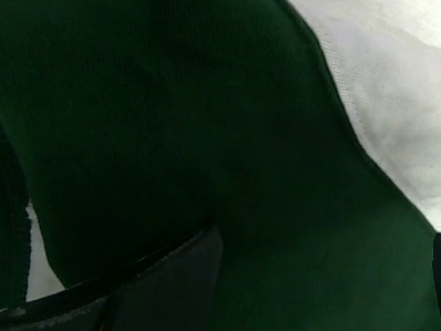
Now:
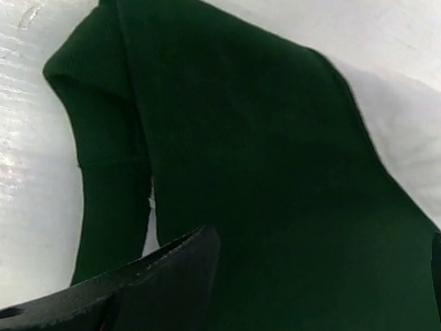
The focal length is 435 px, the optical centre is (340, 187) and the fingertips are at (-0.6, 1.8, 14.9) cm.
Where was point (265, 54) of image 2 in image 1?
out of view
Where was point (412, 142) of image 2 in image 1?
[399, 114]
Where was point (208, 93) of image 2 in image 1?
[102, 50]
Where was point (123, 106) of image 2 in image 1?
out of view
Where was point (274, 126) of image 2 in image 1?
[210, 99]
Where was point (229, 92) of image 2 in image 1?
[136, 48]
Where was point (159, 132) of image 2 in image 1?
[27, 113]
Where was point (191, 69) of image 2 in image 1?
[68, 10]
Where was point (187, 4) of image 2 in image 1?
out of view
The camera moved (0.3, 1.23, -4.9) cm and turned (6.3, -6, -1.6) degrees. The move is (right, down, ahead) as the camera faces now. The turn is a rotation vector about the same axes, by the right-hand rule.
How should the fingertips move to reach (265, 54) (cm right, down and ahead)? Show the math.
In image 1: out of view, so can't triangulate
Depth by eye ≈ 16.6 cm
Right of the camera = (x - centre x) * depth / focal length = (265 - 340) * 16.6 / 435 = -2.9 cm
Down from the camera = (y - centre y) * depth / focal length = (54 - 187) * 16.6 / 435 = -5.1 cm
From the fingertips = (right, down, depth) - fingertips = (-2.9, -5.1, 16.6) - (-0.6, 1.8, 14.9) = (-2.3, -6.9, 1.7) cm
Would the fingertips close on that exact spot? no
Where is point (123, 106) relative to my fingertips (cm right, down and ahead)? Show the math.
In image 1: out of view, so can't triangulate
Depth by eye ≈ 15.6 cm
Right of the camera = (x - centre x) * depth / focal length = (123 - 340) * 15.6 / 435 = -7.8 cm
Down from the camera = (y - centre y) * depth / focal length = (106 - 187) * 15.6 / 435 = -2.9 cm
From the fingertips = (right, down, depth) - fingertips = (-7.8, -2.9, 15.6) - (-0.6, 1.8, 14.9) = (-7.2, -4.7, 0.7) cm
Would the fingertips close on that exact spot? no
